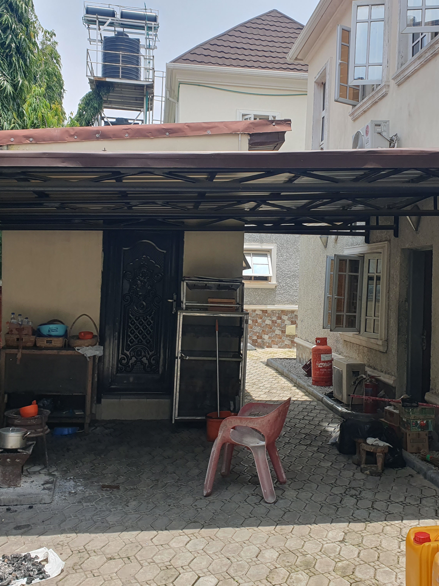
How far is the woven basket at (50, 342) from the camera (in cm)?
647.9
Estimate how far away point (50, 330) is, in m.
6.41
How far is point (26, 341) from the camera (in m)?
6.39
